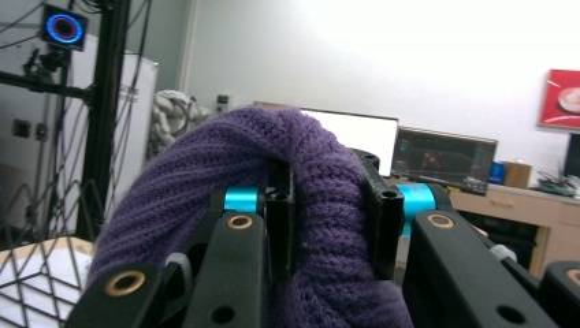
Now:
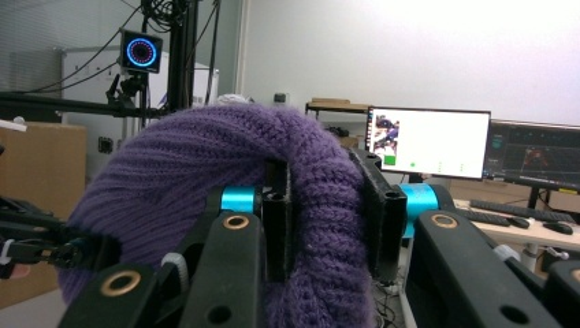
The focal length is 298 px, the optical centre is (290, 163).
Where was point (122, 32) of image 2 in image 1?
[44, 5]
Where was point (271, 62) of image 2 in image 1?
[216, 63]
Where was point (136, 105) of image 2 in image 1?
[55, 82]
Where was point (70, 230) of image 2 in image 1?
moved
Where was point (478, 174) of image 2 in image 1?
[387, 173]
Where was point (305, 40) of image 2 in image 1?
[251, 46]
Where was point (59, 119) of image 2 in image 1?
out of view
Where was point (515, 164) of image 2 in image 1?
[416, 166]
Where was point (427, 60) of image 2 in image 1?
[359, 75]
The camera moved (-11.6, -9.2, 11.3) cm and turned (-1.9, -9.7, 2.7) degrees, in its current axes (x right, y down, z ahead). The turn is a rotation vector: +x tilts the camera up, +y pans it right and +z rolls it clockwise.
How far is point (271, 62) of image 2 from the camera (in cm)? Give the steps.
Match in image 1: (216, 63)
Lens distortion: small
Without the rotation = (216, 63) rotated by (1.9, 9.7, -2.7) degrees = (263, 57)
Disparity in x = 263 - 271 = -8 px, too small to triangulate
Estimated depth: about 356.4 cm
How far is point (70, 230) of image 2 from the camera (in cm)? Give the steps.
Match in image 1: it moved, so can't triangulate
Estimated depth: about 18.4 cm
